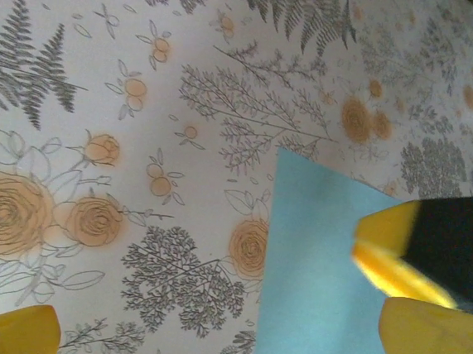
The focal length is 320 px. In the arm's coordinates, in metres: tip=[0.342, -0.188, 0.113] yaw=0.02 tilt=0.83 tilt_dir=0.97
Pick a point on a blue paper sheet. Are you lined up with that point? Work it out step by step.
Blue paper sheet: pixel (319, 349)
Going straight down, the gripper lands at: (121, 292)
Gap right in the picture ~ 0.153 m
Gap up in the picture ~ -0.051 m
Picture right, in the arm's axes = (cos(yaw), sin(yaw)) = (cos(0.02), sin(0.02)) = (1.000, 0.020)
Picture up, in the arm's axes = (-sin(yaw), cos(yaw)) = (-0.020, 1.000)
Move = gap right * picture right + gap up * picture up = 0.153 * (1.000, 0.020) + (-0.051) * (-0.020, 1.000) = (0.154, -0.048) m
Target = tip + move = (0.342, -0.188) + (0.154, -0.048) = (0.496, -0.236) m
Length of the move = sqrt(0.154**2 + (-0.048)**2) = 0.161 m
Lined up (within 0.02 m)? 0.161 >= 0.02, so no
